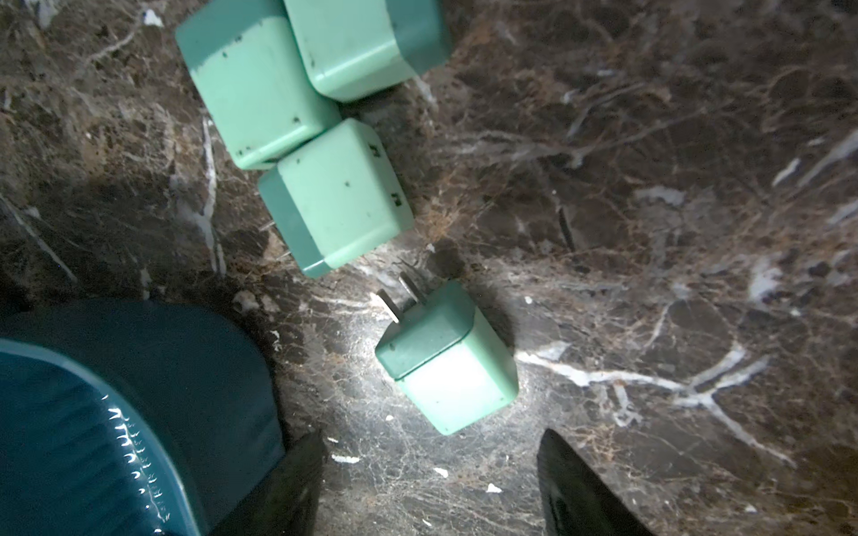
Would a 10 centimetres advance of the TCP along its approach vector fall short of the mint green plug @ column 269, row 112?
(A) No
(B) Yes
A

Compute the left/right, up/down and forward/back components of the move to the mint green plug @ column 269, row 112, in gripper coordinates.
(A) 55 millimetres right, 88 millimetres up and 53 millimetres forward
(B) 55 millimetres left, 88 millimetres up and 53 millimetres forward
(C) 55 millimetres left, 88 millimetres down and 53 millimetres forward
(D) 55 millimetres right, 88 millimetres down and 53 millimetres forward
B

